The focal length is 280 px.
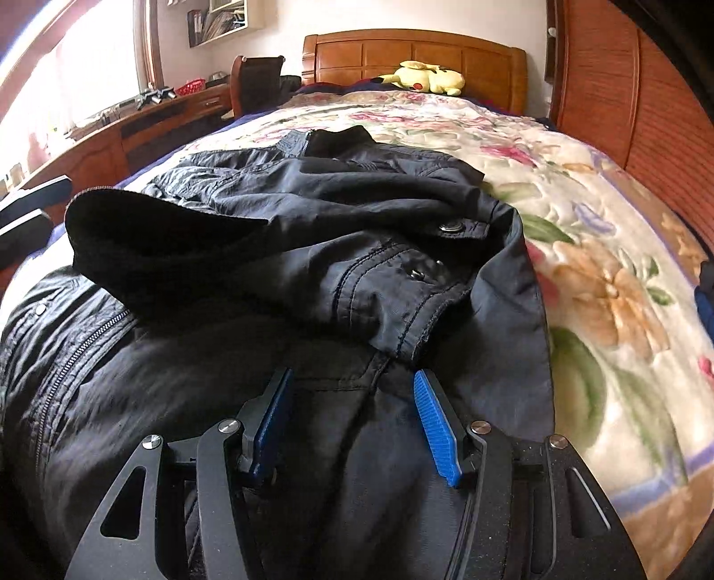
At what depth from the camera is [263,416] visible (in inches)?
3.18

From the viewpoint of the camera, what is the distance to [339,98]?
1224 millimetres

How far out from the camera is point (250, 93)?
105.8 cm

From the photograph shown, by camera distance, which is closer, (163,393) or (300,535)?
(300,535)

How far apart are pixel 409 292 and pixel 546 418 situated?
0.082 meters

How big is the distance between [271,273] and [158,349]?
0.241 feet

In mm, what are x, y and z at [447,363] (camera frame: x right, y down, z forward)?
(40, 24, 123)

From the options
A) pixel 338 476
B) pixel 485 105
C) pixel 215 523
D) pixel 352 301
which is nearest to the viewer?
pixel 215 523

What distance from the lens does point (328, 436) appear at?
0.328 feet

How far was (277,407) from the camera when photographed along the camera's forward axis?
0.288 feet

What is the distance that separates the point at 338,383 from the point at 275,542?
70mm

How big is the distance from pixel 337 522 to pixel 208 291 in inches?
5.62

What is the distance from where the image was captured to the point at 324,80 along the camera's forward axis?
1.414 m

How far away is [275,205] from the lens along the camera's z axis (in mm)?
176

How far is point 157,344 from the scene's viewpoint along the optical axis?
0.407 ft

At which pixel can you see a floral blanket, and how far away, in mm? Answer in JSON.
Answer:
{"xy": [580, 268], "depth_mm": 188}

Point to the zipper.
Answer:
[76,353]

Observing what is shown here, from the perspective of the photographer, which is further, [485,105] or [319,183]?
[485,105]

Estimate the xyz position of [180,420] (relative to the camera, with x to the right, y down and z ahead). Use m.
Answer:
(-0.074, 0.046, 0.099)
